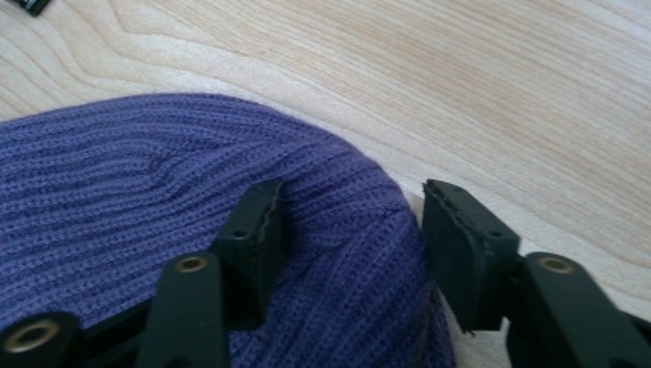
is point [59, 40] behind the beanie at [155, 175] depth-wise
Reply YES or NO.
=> YES
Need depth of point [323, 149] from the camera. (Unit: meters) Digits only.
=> 0.099
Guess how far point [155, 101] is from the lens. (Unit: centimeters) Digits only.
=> 11.8
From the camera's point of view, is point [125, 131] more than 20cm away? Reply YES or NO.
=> NO
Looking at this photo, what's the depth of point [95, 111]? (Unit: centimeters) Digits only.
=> 12.0
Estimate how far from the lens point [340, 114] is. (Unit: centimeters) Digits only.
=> 12.7
